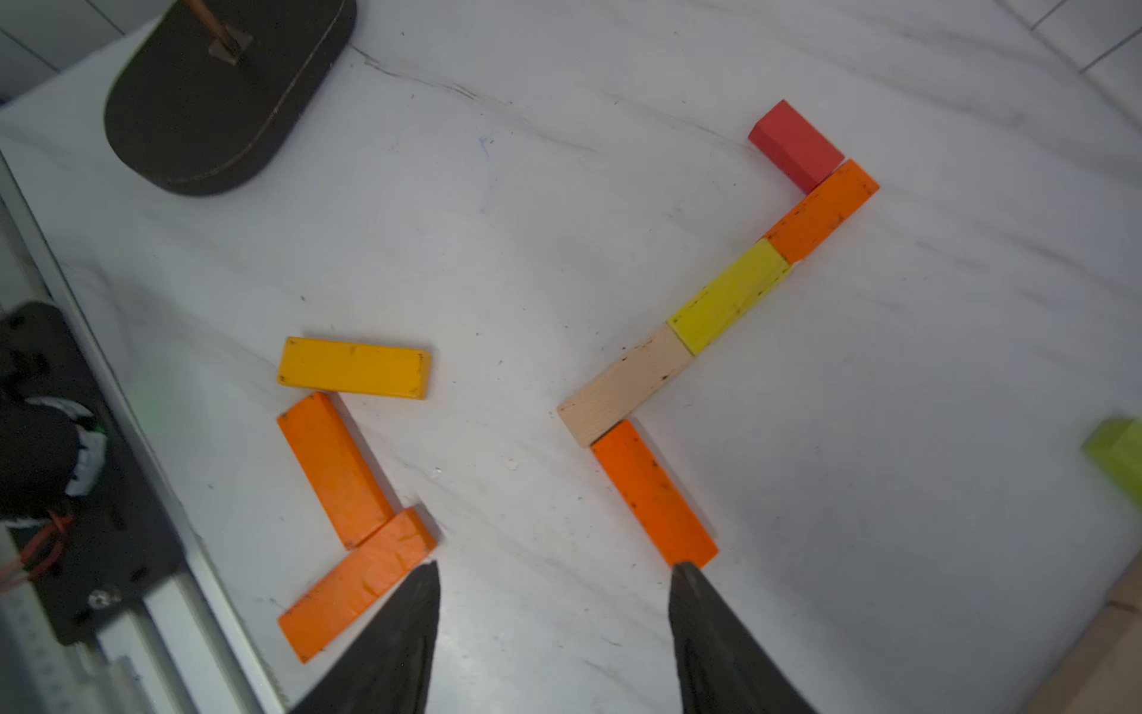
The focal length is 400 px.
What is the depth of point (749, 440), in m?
0.257
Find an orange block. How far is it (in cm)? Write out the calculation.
Pixel: (654, 495)
Endpoints: (632, 514), (674, 485)
Apparent size = sqrt((674 - 632)^2 + (514 - 485)^2) = 51 px
True size: about 3.0 cm
Distance from the camera = focal length * true size / apparent size = 400 * 3.0 / 51 = 23.5 cm
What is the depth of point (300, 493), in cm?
25.1
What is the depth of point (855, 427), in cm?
25.7
